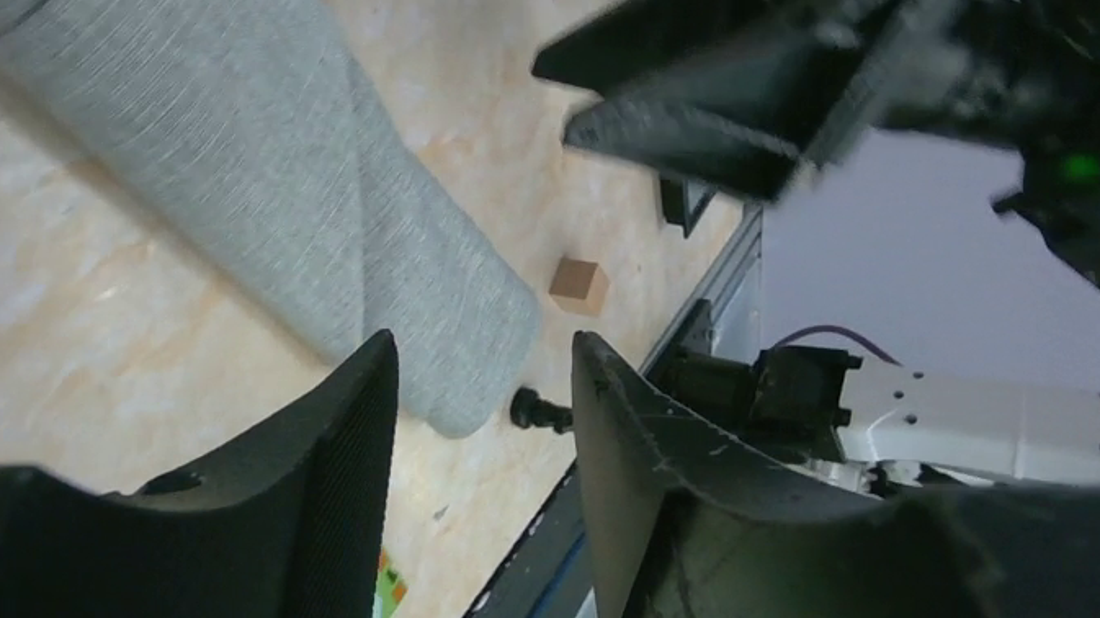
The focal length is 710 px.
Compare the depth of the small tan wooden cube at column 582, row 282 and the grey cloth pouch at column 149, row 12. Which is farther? the small tan wooden cube
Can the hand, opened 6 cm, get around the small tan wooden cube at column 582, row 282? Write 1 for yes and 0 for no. 1
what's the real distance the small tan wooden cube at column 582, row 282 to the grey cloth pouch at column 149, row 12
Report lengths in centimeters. 29.7 cm
